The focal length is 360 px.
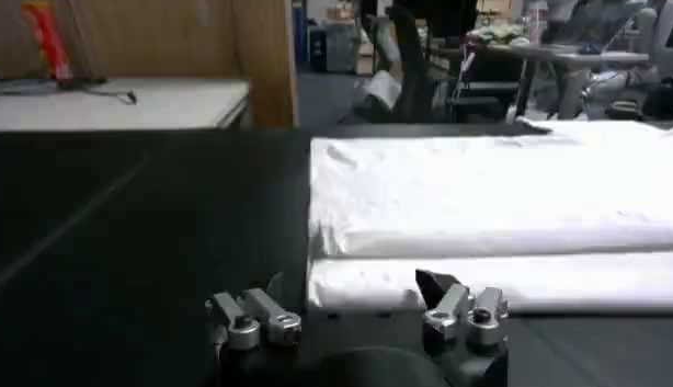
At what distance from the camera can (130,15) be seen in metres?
1.198

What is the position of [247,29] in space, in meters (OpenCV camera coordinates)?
(-0.284, -0.523, 1.143)

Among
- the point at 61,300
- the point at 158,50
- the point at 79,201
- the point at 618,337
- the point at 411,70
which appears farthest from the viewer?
the point at 411,70

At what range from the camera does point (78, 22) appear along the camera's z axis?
1193 millimetres

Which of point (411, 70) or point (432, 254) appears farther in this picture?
point (411, 70)

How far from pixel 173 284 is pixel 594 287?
289mm

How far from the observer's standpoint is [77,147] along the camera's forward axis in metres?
0.531

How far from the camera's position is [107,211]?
359 millimetres

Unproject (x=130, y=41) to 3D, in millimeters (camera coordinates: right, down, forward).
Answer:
(-708, -525, 1231)

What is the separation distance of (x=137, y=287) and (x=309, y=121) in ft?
10.833

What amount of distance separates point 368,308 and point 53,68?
1.313m

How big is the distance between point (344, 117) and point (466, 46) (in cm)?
167.7

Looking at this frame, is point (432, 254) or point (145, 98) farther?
point (145, 98)

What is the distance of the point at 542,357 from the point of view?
20.0 centimetres

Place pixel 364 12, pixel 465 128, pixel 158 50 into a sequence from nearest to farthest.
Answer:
pixel 465 128, pixel 158 50, pixel 364 12

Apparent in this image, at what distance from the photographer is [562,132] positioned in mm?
540

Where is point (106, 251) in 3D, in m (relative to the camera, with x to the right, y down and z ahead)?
(-0.192, 0.049, 0.299)

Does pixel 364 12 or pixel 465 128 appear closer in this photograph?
pixel 465 128

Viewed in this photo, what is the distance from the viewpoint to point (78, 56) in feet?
4.063

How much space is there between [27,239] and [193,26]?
111.9cm

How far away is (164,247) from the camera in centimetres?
30.4

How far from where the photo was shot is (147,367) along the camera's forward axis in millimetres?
203

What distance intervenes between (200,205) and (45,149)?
33.1 cm
